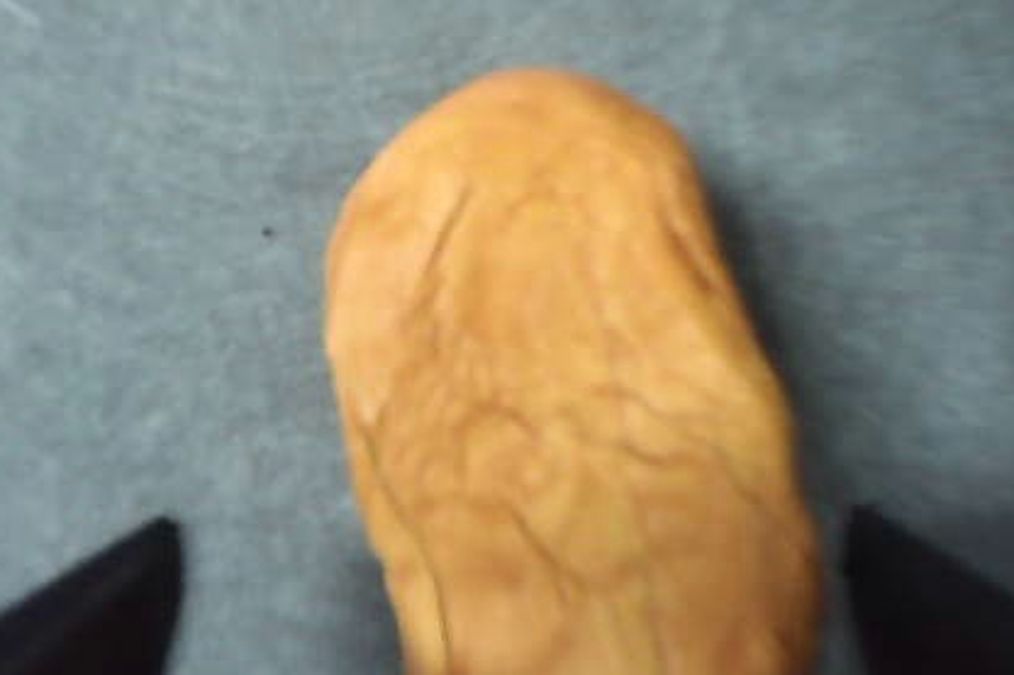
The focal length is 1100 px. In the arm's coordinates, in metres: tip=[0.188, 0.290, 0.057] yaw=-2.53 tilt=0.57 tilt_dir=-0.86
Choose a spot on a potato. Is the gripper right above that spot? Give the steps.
Potato: pixel (566, 417)
Going straight down, the gripper lands at: (520, 550)
Offset right in the image ≈ 0.005 m
Offset up in the image ≈ 0.015 m
Image right, in the arm's axes = (cos(yaw), sin(yaw)) = (cos(-2.53), sin(-2.53)) = (-0.819, -0.574)
Image up, in the arm's axes = (-sin(yaw), cos(yaw)) = (0.574, -0.819)
Move = offset right × image right + offset up × image up = 0.005 × (-0.819, -0.574) + 0.015 × (0.574, -0.819) = (0.005, -0.015) m
New position = tip + move = (0.188, 0.290) + (0.005, -0.015) = (0.193, 0.275) m
Length of the move = √(0.005² + (-0.015)²) = 0.016 m
Lined up (within 0.02 m)? 0.016 < 0.02, so yes
